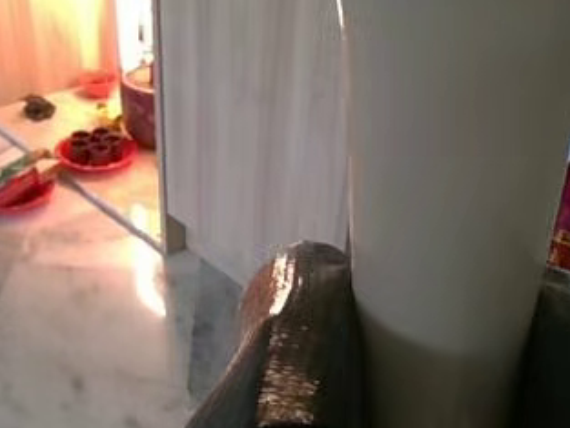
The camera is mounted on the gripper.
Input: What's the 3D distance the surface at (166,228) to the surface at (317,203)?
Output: 41.3 centimetres.
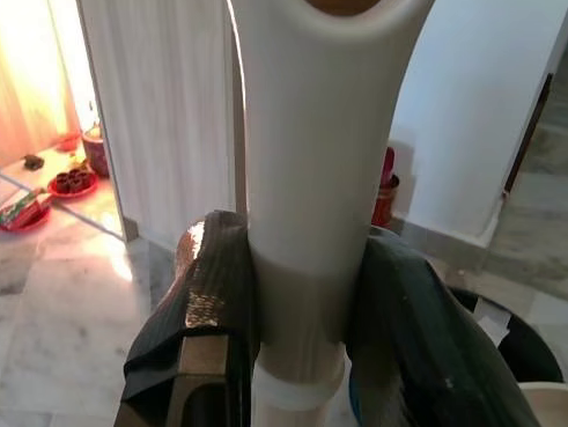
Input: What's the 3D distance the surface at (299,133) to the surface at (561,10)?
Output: 109.4 centimetres.
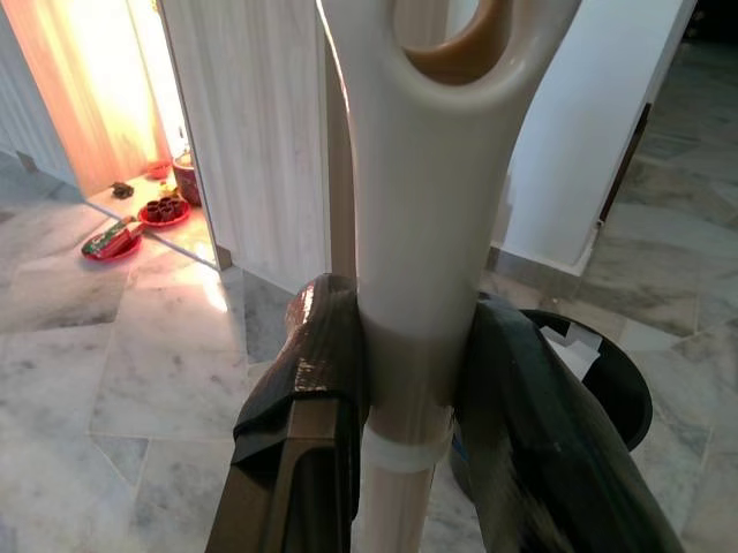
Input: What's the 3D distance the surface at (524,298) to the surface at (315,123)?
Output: 75.4 centimetres.
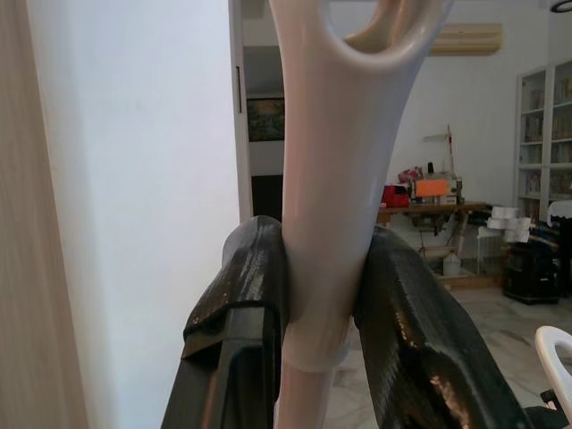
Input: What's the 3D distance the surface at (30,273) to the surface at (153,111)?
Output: 46.0 centimetres.
